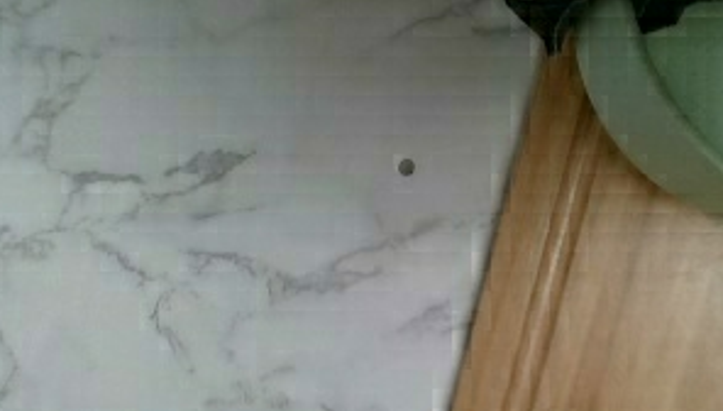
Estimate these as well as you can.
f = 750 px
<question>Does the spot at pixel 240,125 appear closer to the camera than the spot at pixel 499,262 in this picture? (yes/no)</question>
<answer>No.</answer>
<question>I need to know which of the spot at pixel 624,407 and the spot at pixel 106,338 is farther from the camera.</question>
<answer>It's the spot at pixel 106,338.</answer>
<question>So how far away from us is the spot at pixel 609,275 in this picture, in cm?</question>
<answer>Close to 23.5 cm.</answer>
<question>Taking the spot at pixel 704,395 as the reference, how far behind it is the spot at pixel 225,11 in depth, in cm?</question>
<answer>Just about 7.2 cm.</answer>
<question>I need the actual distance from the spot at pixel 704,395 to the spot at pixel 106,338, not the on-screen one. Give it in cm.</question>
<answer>roughly 22.9 cm</answer>
